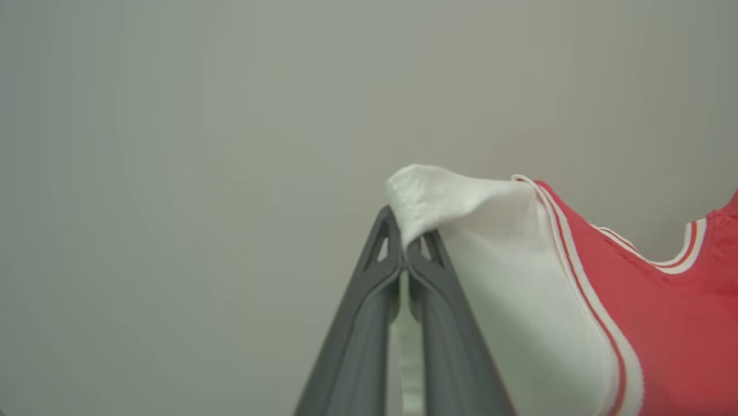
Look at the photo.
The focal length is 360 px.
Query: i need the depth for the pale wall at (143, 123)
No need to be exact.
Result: About 0.34 meters from the camera.
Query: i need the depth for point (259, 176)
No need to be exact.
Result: About 0.38 meters from the camera.
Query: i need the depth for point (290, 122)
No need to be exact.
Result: About 0.37 meters from the camera.
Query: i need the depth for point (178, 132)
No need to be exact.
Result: About 0.34 meters from the camera.
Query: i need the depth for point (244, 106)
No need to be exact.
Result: About 0.36 meters from the camera.
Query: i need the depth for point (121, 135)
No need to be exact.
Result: About 0.34 meters from the camera.
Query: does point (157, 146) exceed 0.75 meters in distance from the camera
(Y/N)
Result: N
